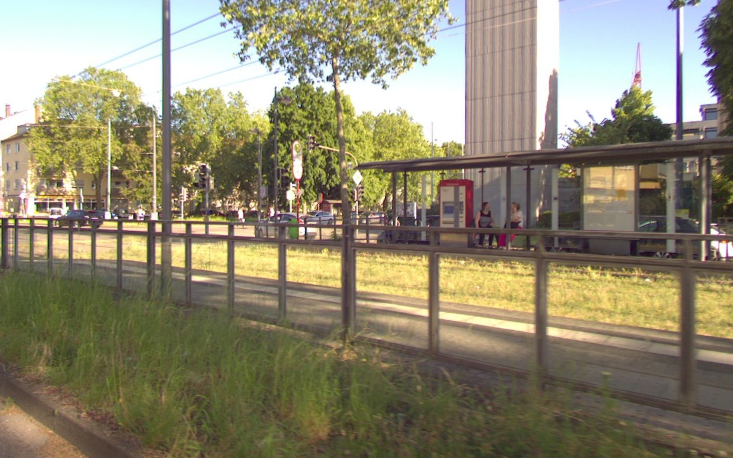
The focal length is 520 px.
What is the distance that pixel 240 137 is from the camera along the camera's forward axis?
66889mm

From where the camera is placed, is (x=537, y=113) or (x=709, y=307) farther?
(x=537, y=113)

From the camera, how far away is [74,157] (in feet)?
237

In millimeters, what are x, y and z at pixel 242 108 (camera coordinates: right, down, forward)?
(-18107, -17003, 73212)

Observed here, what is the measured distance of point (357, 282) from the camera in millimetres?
10059

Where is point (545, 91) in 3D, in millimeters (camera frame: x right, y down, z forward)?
(12283, -9246, 36468)

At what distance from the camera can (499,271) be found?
1176 centimetres

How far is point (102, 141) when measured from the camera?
74.4 meters

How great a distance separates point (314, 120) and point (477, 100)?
86.6 ft

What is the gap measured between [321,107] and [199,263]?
49272 millimetres

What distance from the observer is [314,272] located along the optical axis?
1149 centimetres

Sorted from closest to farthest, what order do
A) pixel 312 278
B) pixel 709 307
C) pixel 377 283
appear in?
pixel 709 307 → pixel 377 283 → pixel 312 278

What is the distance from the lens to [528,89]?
115 feet

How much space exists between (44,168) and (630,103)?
266 ft

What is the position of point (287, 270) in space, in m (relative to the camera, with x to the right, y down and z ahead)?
(-1.83, 0.93, 11.78)

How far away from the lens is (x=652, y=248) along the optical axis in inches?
574

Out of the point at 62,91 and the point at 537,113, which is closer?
the point at 537,113

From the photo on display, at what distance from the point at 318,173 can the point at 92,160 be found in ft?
111

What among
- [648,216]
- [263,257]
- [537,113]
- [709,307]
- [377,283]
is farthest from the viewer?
[537,113]

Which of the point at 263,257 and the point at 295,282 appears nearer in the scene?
the point at 295,282

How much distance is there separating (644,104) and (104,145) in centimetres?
6683

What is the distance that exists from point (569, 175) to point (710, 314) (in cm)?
3109

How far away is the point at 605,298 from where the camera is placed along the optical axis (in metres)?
8.08
